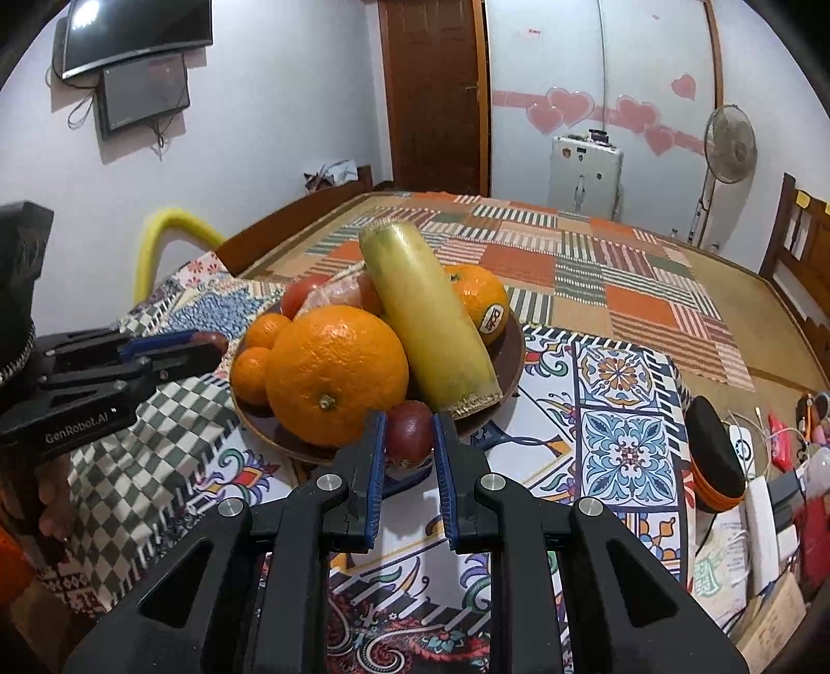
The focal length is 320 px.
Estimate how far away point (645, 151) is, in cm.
120.6
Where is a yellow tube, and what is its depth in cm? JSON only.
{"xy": [171, 219], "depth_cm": 97.6}
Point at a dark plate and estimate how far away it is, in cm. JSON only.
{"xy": [508, 349], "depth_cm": 19.0}
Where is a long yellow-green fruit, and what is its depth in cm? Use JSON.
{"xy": [447, 356], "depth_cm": 13.9}
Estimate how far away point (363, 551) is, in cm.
6.7
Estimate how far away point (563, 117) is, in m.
1.341
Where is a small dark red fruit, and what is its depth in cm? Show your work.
Location: (407, 420)
Opposite edges: (409, 400), (409, 467)
Apparent size = 467 - 400 = 67 px
Physical size: about 2.7 cm
Depth = focal length * physical size / apparent size = 320 * 2.7 / 67 = 12.9 cm
